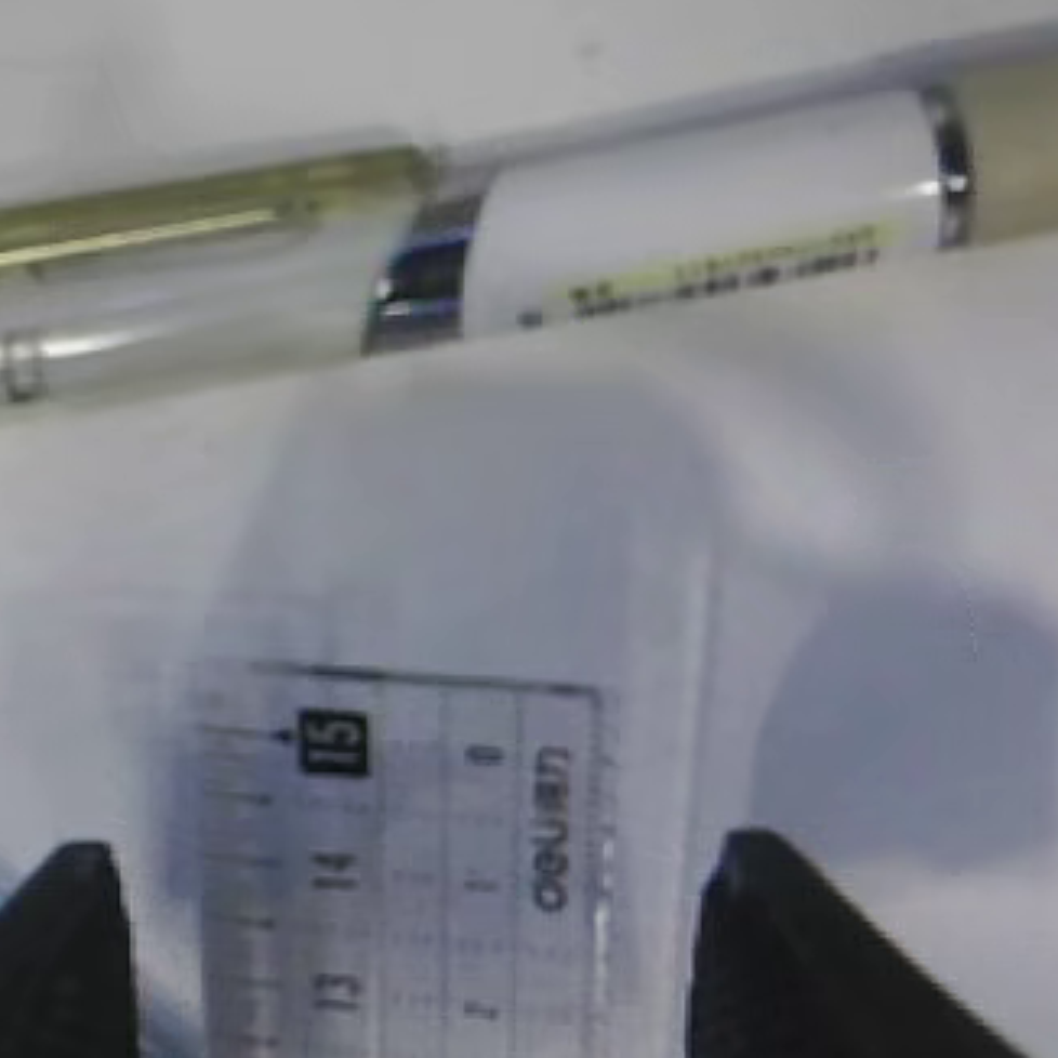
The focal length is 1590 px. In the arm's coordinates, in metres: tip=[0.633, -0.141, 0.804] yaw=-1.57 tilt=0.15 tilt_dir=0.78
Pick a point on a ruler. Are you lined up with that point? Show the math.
Ruler: pixel (430, 1033)
Spot straight below the gripper: (400, 881)
Error right in the image ≈ 0.003 m
Error up in the image ≈ -0.010 m
Image right, in the arm's axes = (cos(yaw), sin(yaw)) = (cos(-1.57), sin(-1.57)) = (0.001, -1.000)
Image up, in the arm's axes = (-sin(yaw), cos(yaw)) = (1.000, 0.001)
Move = error right × image right + error up × image up = 0.003 × (0.001, -1.000) + (-0.010) × (1.000, 0.001) = (-0.010, -0.003) m
Goal = tip + move = (0.633, -0.141) + (-0.010, -0.003) = (0.623, -0.144) m
Length of the move = √((-0.010)² + (-0.003)²) = 0.010 m
Lined up (within 0.02 m)? 0.010 < 0.02, so yes
